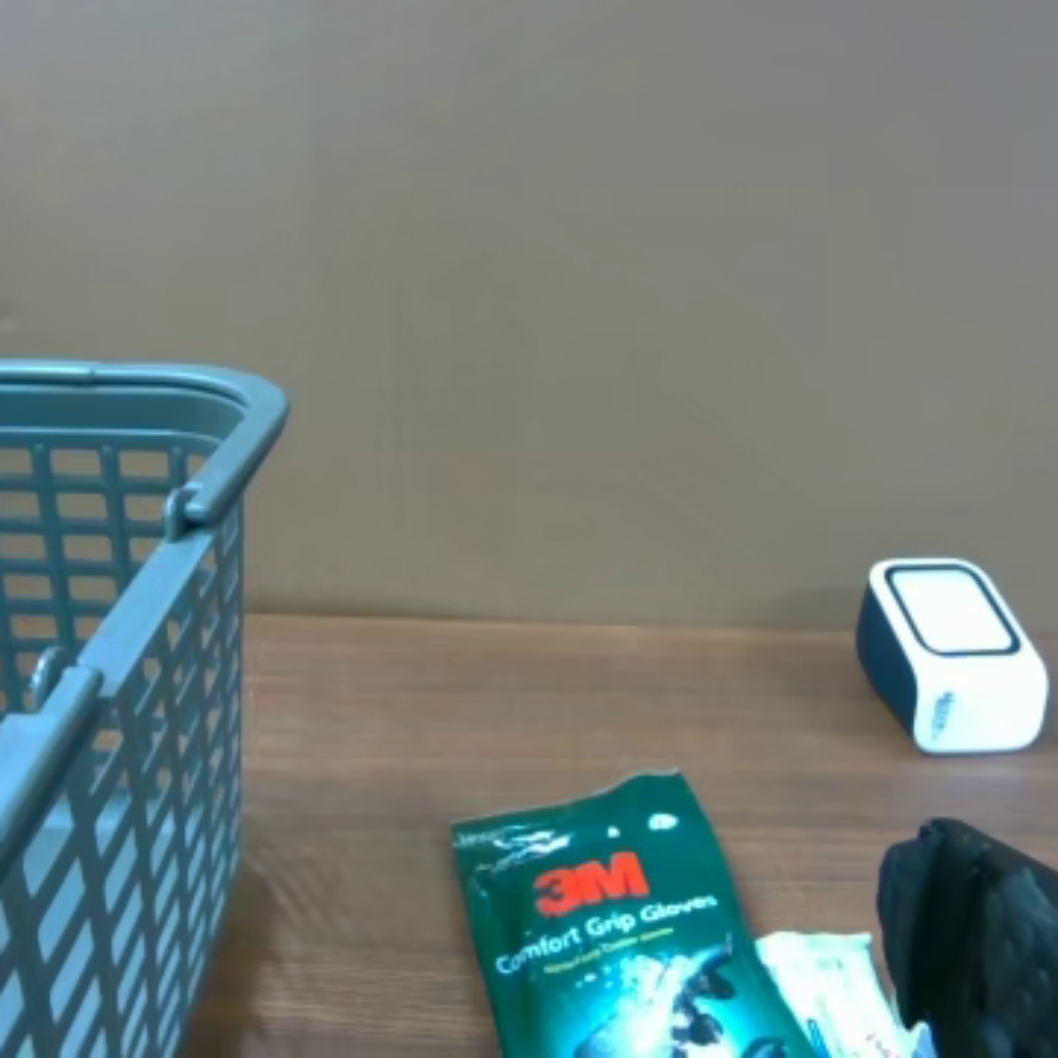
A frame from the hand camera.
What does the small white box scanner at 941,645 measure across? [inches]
It measures about 4.1 inches.
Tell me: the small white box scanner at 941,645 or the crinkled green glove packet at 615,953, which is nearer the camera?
The crinkled green glove packet is closest.
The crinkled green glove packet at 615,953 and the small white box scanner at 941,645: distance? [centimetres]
~33.3 centimetres
